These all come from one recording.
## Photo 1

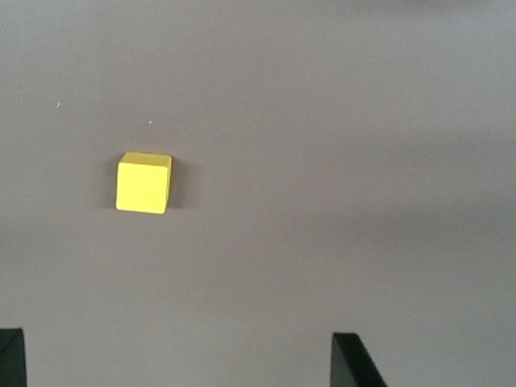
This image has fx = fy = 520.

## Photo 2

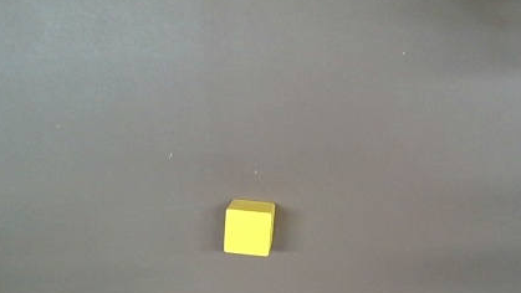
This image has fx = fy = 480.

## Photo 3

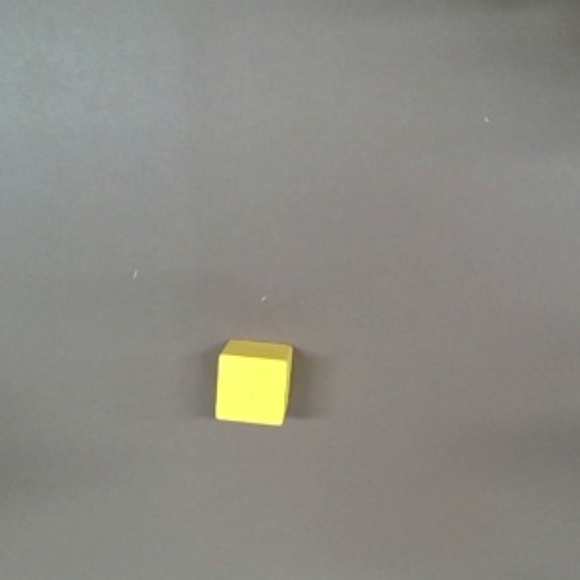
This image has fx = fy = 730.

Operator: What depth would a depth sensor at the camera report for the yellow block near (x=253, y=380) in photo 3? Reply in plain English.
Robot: Roughly 52.3 centimeters.
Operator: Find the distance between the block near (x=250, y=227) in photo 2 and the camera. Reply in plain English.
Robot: Its depth is about 52.3 centimeters.
